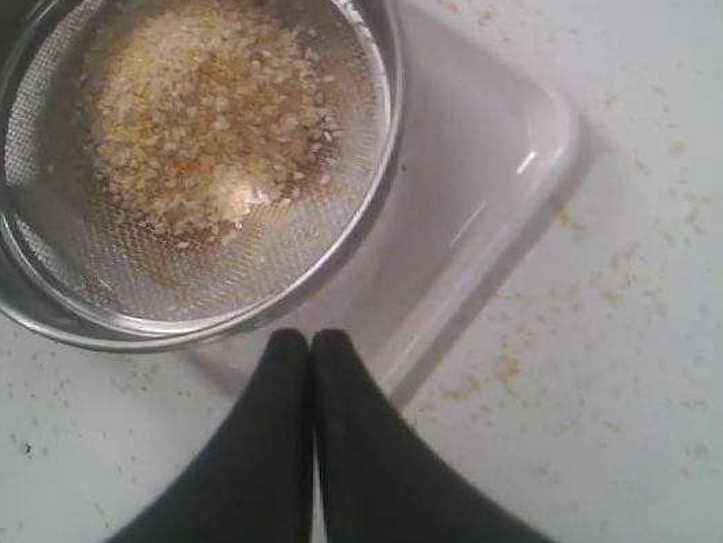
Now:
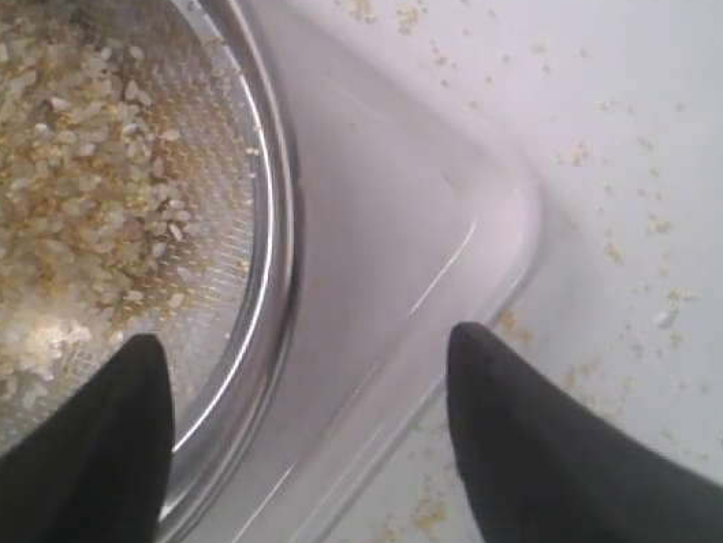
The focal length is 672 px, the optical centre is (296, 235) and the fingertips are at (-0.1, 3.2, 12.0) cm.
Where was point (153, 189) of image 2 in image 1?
[316, 109]
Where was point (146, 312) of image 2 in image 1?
[305, 187]
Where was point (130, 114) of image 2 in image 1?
[306, 66]
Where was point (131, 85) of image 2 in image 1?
[308, 50]
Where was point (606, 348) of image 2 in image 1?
[642, 237]
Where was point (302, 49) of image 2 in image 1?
[414, 33]
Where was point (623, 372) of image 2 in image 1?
[659, 257]
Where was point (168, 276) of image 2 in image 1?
[321, 165]
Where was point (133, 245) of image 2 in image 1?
[301, 142]
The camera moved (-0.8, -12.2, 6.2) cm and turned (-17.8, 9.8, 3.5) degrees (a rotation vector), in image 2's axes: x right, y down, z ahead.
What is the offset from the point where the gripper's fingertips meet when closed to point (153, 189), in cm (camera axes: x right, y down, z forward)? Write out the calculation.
Match in image 1: (316, 109)
Lens distortion: small
Corrected for the turn = (316, 109) rotated by (17.8, -9.8, -3.5) degrees = (179, -129)
Disparity in y = -129 − 189 = -318 px
Pixels from centre = -129 − 235 = -364 px
Depth = (focal length × move down − pixels from centre × move ahead) ÷ disparity = (672 × (-12.2) − (-364) × 6.2) ÷ (-318) = (-8198.4 − (-2256.8)) ÷ (-318) = -5941.6 ÷ (-318) = 18.7 cm
Right of the camera = (x − centre x) × depth ÷ focal length = (153 − 296) × 18.7 ÷ 672 = -4.0 cm
Down from the camera = (y − centre y) × depth ÷ focal length = (189 − 235) × 18.7 ÷ 672 = -1.3 cm
Offset = (right, down, depth) − fingertips = (-4.0, -1.3, 18.7) − (-0.1, 3.2, 12.0) = (-3.9, -4.5, 6.7) cm
Would closing now pinch that exact spot? no
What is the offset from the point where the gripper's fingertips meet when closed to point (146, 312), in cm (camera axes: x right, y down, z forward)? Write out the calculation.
Match in image 1: (305, 187)
Lens distortion: small
Corrected for the turn = (305, 187) rotated by (17.8, -9.8, -3.5) degrees = (174, -34)
Disparity in y = -34 − 312 = -346 px
Pixels from centre = -34 − 235 = -269 px
Depth = (focal length × move down − pixels from centre × move ahead) ÷ disparity = (672 × (-12.2) − (-269) × 6.2) ÷ (-346) = (-8198.4 − (-1667.8)) ÷ (-346) = -6530.6 ÷ (-346) = 18.9 cm
Right of the camera = (x − centre x) × depth ÷ focal length = (146 − 296) × 18.9 ÷ 672 = -4.2 cm
Down from the camera = (y − centre y) × depth ÷ focal length = (312 − 235) × 18.9 ÷ 672 = 2.2 cm
Offset = (right, down, depth) − fingertips = (-4.2, 2.2, 18.9) − (-0.1, 3.2, 12.0) = (-4.1, -1.0, 6.9) cm
Would closing now pinch that exact spot? no
